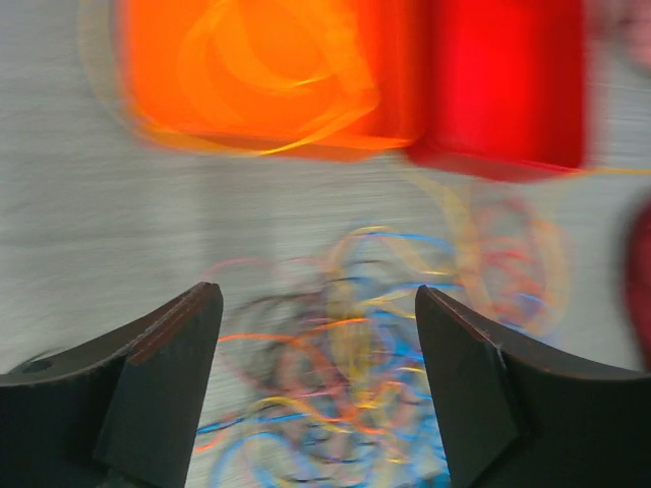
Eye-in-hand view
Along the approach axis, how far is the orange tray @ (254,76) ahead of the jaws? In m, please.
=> 0.199 meters
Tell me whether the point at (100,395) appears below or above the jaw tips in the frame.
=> below
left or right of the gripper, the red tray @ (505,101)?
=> right
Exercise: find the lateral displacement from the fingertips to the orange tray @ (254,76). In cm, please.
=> left by 4.7 centimeters
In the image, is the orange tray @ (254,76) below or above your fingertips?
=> above
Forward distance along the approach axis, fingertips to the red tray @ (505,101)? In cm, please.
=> 28.9 centimeters
